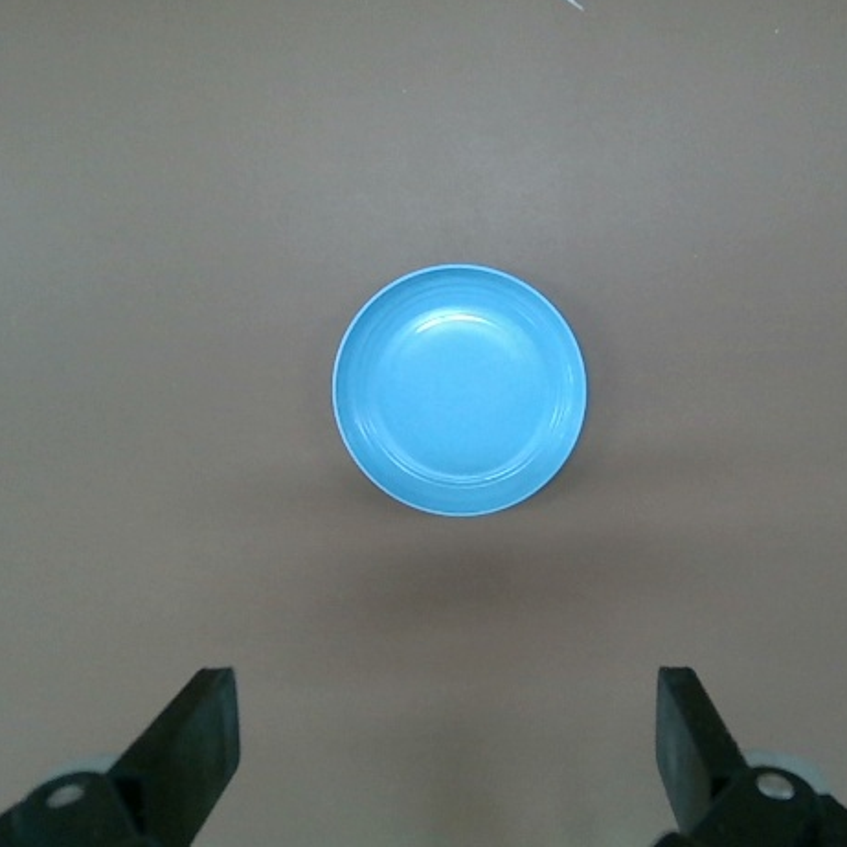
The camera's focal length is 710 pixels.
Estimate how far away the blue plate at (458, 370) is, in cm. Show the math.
True size: about 19.6 cm
Opposite edges: (333, 390), (585, 390)
Size in the image = 585 - 333 = 252 px
Distance = focal length * true size / size in the image = 710 * 19.6 / 252 = 55.2 cm
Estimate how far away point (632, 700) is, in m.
0.62
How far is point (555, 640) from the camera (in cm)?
61.0
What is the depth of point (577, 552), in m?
0.60
